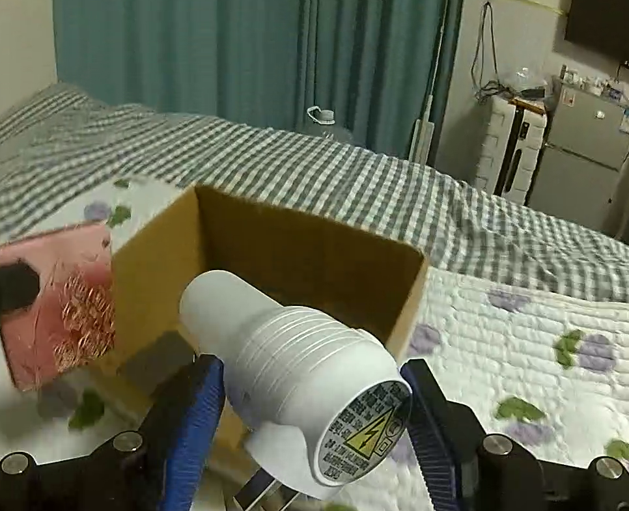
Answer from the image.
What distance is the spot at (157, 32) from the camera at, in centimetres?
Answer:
125.0 centimetres
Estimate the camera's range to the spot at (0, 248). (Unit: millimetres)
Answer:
122 millimetres
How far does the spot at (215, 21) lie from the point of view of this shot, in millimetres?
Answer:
1483 millimetres
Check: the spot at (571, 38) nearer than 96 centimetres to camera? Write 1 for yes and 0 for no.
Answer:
0
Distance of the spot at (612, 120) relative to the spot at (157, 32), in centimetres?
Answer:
191.4 centimetres
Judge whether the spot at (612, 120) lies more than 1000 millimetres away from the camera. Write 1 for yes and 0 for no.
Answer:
1
